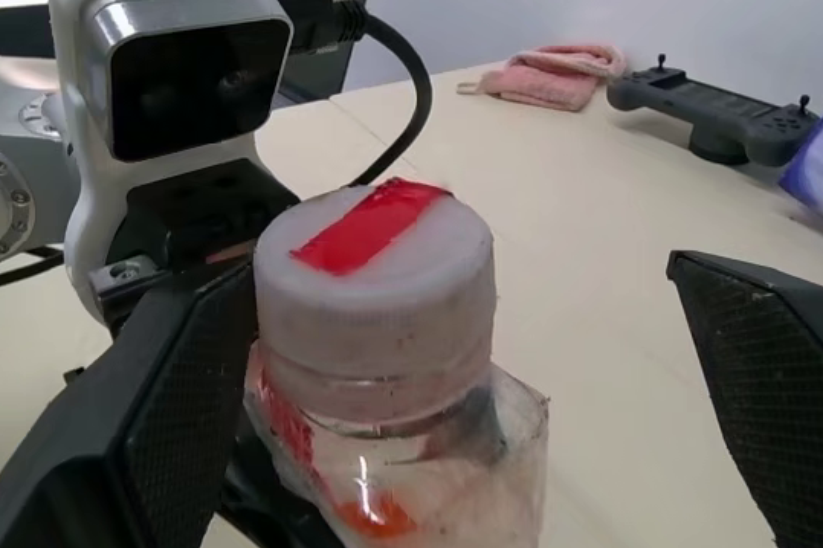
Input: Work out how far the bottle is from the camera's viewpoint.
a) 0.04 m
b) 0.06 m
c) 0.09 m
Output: c) 0.09 m
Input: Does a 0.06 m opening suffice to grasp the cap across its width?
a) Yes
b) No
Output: a) Yes
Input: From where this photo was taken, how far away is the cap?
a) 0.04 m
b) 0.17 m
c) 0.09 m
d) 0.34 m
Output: c) 0.09 m
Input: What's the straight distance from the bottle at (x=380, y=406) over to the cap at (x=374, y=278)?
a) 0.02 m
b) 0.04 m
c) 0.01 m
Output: a) 0.02 m
